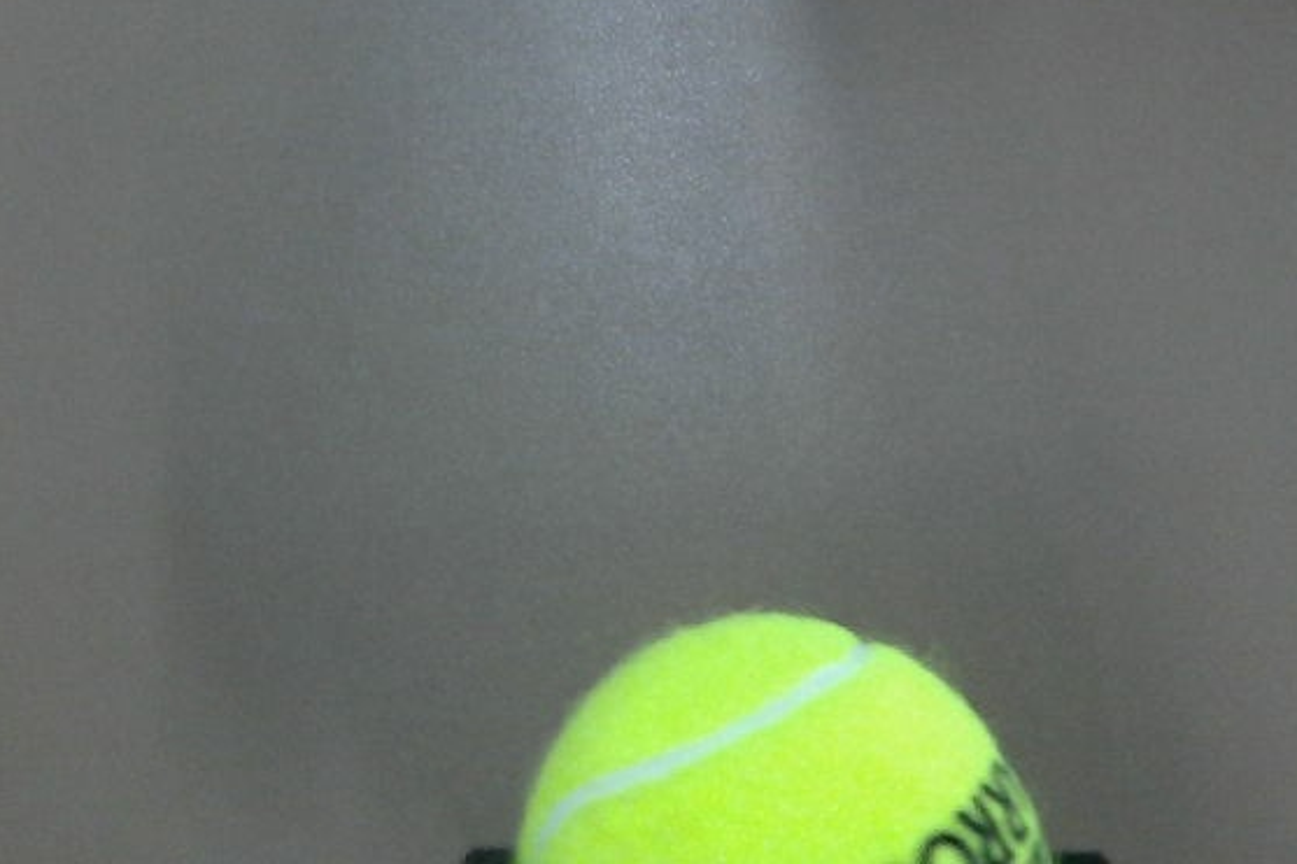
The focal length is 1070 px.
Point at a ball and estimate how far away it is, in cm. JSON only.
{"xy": [764, 737], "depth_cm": 13.0}
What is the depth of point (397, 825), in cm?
17.5
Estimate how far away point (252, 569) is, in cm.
18.8
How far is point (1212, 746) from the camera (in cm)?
18.4
